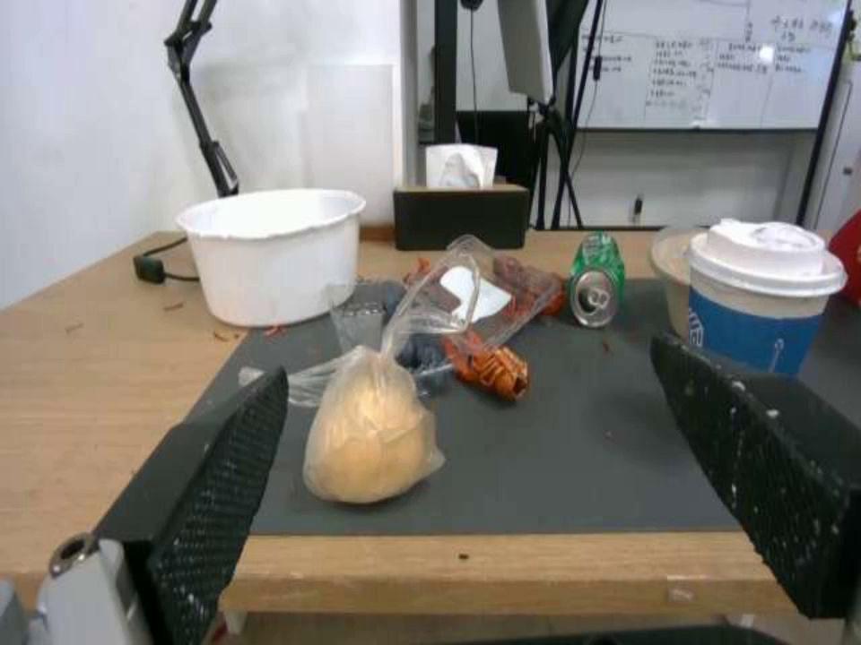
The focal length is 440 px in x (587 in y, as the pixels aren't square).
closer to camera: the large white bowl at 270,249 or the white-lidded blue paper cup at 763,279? white-lidded blue paper cup
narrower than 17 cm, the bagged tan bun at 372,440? Yes.
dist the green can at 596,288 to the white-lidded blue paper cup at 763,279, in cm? 23.2
